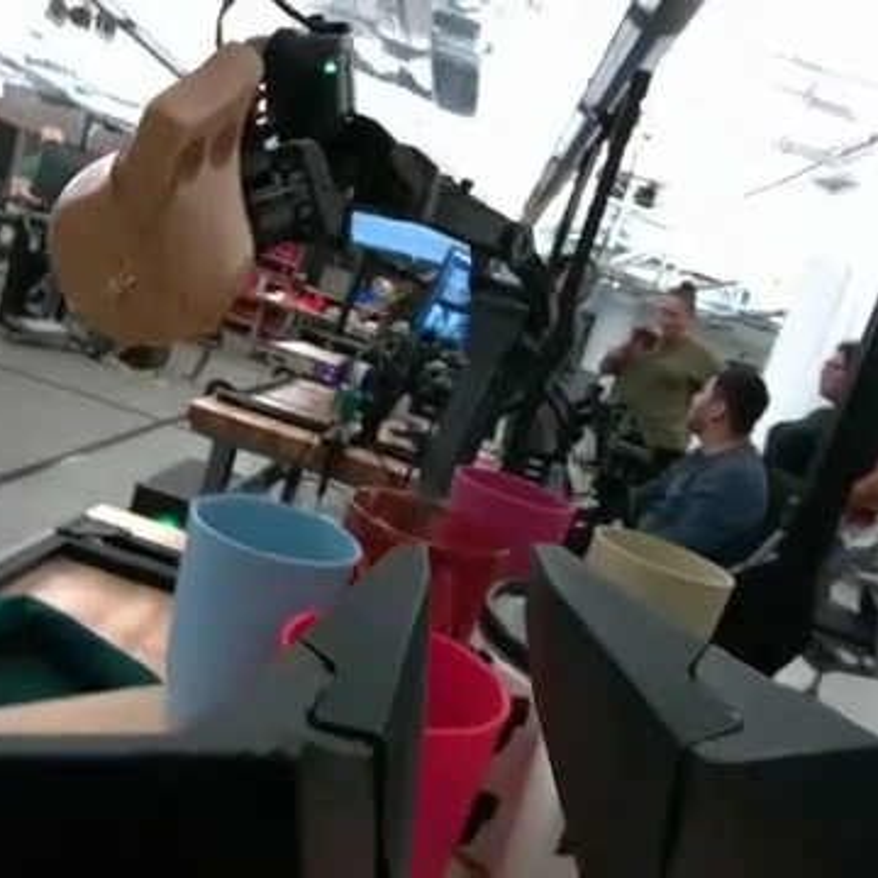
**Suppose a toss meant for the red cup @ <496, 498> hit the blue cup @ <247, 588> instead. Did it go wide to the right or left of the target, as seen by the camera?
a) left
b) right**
a

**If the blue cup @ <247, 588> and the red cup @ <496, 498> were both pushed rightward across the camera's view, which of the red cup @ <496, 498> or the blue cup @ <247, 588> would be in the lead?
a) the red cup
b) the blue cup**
a

